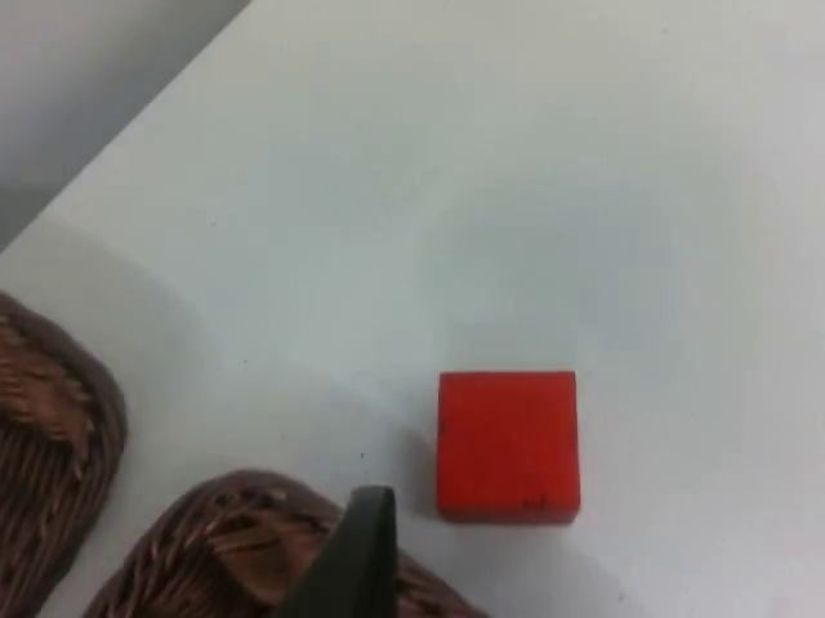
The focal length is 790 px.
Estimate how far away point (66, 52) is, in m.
0.40
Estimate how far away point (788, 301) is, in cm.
33.0
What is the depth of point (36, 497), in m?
0.32
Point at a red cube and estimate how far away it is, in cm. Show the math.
Position in the image: (507, 446)
Edge pixels: (507, 371), (507, 523)
Size in the image = 523 - 371 = 152 px
Physical size ≈ 5.7 cm
Depth = focal length × physical size / size in the image = 790 × 5.7 / 152 = 29.6 cm
